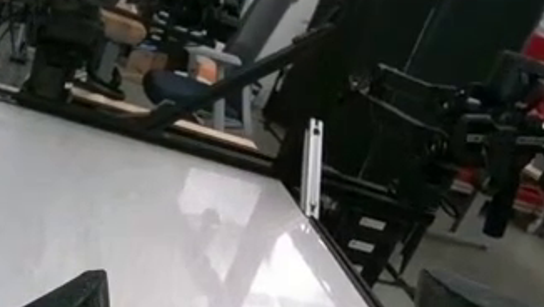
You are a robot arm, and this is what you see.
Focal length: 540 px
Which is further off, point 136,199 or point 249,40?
Point 249,40
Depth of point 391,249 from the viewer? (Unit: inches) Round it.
35 in
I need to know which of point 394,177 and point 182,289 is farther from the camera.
Point 394,177
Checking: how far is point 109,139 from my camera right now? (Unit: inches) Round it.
27 in
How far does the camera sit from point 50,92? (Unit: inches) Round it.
27 in
